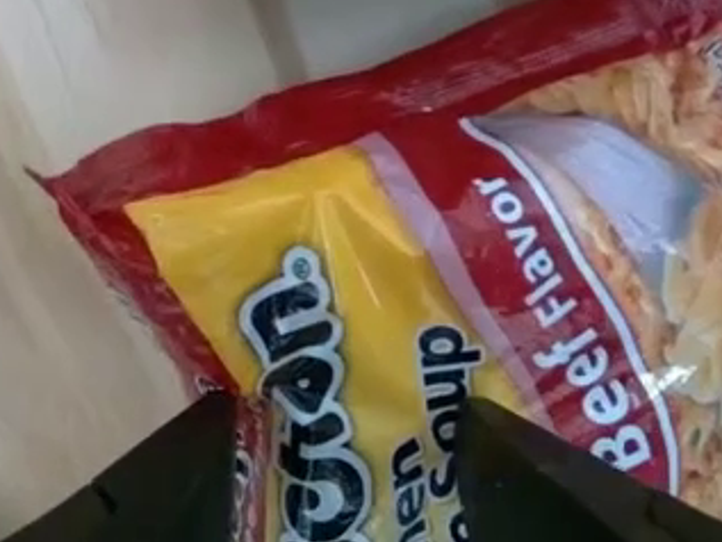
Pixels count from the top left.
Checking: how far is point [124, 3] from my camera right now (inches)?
~4.9 in
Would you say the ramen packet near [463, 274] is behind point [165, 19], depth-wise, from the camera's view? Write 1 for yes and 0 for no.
0
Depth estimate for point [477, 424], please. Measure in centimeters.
~9.7 cm
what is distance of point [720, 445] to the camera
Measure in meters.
~0.128 m
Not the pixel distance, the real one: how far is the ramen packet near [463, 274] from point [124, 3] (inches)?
~3.0 in
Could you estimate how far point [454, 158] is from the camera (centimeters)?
~10.5 cm
